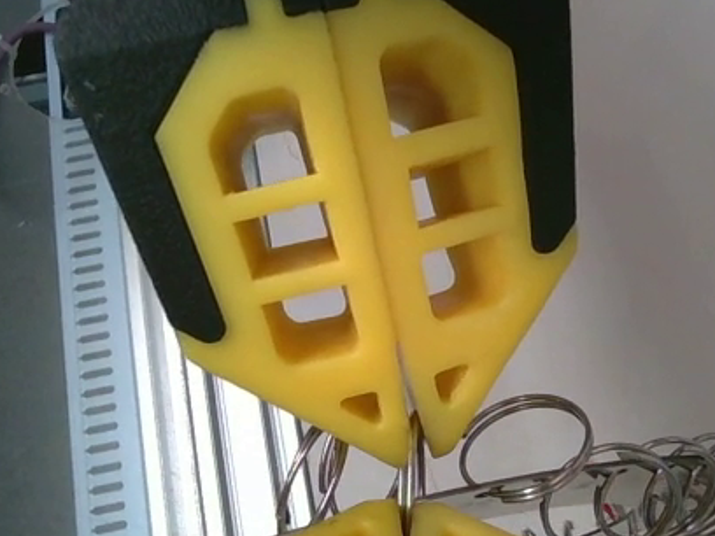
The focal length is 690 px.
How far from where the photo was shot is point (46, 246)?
436 mm

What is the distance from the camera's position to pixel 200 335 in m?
0.082

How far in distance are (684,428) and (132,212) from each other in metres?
0.382

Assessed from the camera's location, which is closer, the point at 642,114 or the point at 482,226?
the point at 482,226

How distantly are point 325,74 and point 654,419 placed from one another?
14.57 inches

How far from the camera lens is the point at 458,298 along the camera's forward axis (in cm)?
9.2

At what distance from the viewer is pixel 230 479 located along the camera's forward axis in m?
0.385

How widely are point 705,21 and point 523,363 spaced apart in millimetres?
276

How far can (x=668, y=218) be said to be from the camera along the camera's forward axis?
0.419m

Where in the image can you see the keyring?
(409, 473)

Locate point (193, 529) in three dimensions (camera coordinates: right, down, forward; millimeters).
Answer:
(-89, 143, 377)

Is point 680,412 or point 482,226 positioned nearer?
point 482,226

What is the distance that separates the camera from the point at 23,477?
1.289 ft

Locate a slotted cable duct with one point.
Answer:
(81,396)

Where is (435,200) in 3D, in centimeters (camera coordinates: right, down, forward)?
(1.1, -0.9, 9.5)

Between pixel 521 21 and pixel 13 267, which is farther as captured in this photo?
pixel 13 267

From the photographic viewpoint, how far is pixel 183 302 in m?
0.080

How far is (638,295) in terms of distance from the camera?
40.4cm

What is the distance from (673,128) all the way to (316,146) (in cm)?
42.8
